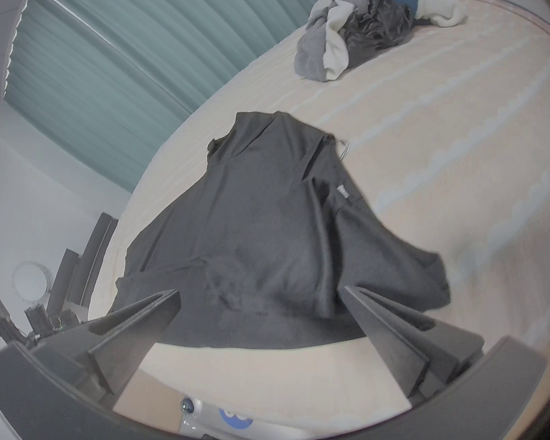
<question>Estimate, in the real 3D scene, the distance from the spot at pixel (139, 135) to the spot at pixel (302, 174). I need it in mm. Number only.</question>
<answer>2149</answer>
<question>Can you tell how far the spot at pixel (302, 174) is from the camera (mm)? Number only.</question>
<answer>194</answer>
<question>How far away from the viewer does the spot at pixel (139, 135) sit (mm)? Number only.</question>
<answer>1468</answer>
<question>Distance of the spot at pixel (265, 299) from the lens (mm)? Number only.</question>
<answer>152</answer>
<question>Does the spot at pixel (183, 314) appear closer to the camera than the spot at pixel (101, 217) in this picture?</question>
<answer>Yes.</answer>
